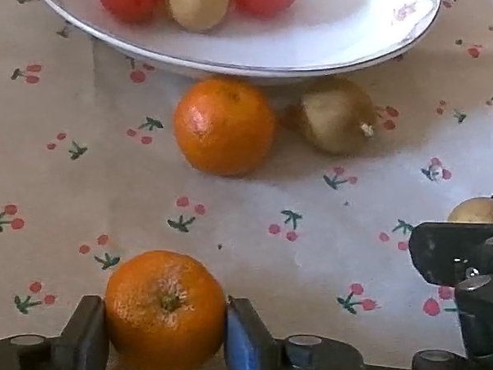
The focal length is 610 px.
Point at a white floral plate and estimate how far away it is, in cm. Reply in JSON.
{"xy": [336, 31], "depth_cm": 26.1}
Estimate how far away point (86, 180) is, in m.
0.210
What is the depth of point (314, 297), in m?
0.189
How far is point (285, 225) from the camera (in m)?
0.205
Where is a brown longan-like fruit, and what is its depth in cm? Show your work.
Position in the image: (336, 114)
Edges: (307, 92), (366, 143)
Size in the image = √((366 - 307)² + (143 - 92)²) = 78 px
True size ≈ 2.8 cm
Distance from the camera = focal length · true size / size in the image = 610 · 2.8 / 78 = 21.9 cm
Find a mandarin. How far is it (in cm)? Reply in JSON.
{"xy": [226, 125], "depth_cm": 19.8}
